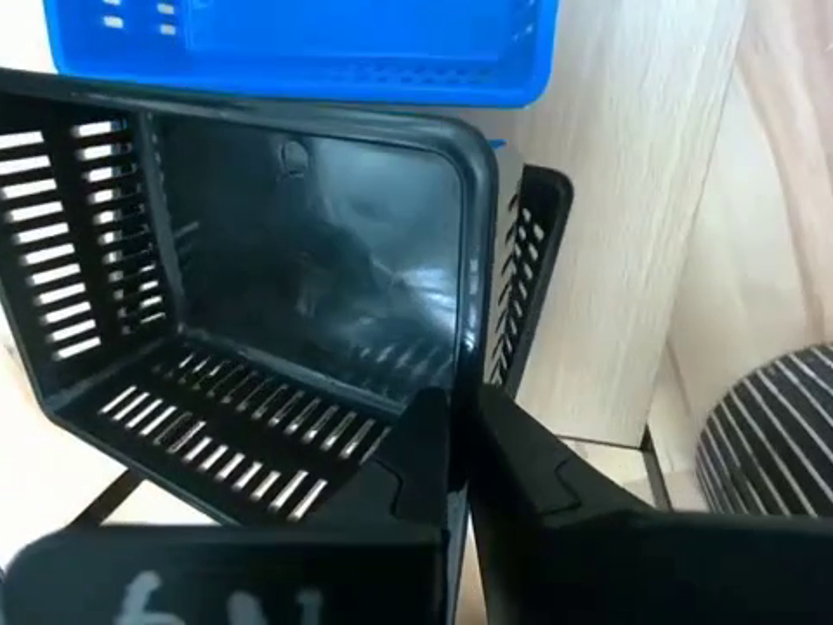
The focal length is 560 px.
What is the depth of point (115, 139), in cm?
17.5
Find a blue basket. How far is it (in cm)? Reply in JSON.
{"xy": [373, 51], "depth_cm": 20.4}
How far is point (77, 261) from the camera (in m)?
0.175
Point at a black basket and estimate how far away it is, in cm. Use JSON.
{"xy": [242, 254], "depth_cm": 18.0}
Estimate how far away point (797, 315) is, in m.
0.255
